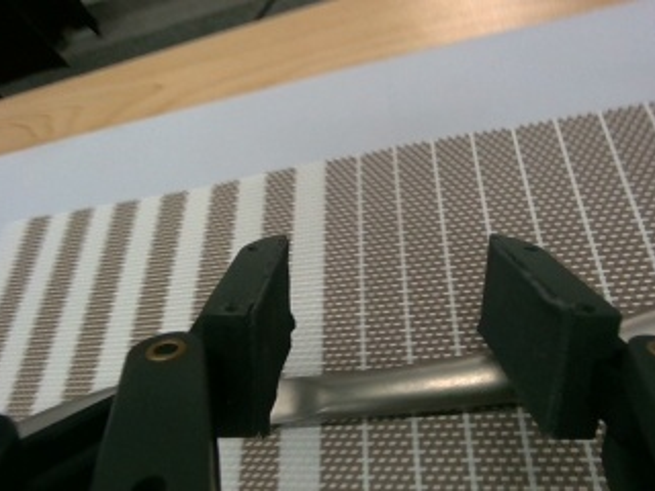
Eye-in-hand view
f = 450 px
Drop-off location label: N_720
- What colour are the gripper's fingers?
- The gripper's fingers are black.
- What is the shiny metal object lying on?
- It is lying on a woven, striped mat.
- i need the depth for the metal utensil handle located at 398,393
(Unit: inches) No need to be exact. Answer in JSON.
- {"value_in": 4}
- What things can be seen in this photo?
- I can see two gripper fingers, a long metal object, a striped woven mat, a pale surface and a strip of light wood.
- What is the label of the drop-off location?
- The drop-off location label is N_720.
